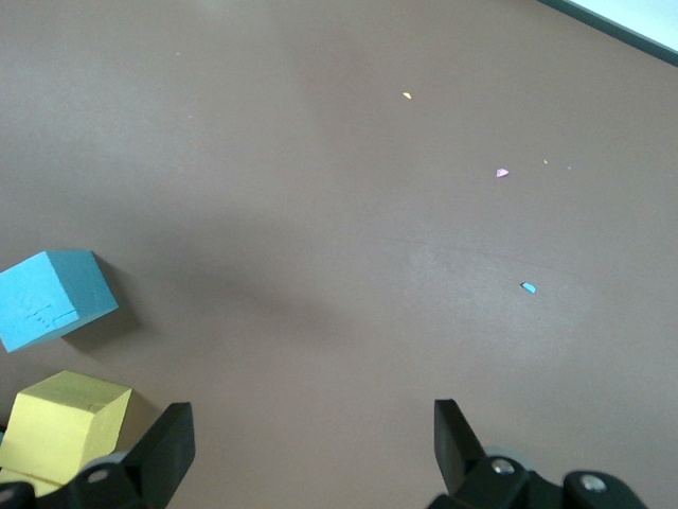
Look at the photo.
Operator: what depth is the spot at (499, 218) at
Robot: About 375 millimetres
Operator: depth from camera for the spot at (387, 252)
Robot: About 375 millimetres
Operator: What's the z-distance of the spot at (163, 427) from the camera?
Robot: About 127 millimetres
Operator: Estimate how far from the lens the spot at (538, 373) is.
Robot: About 380 millimetres
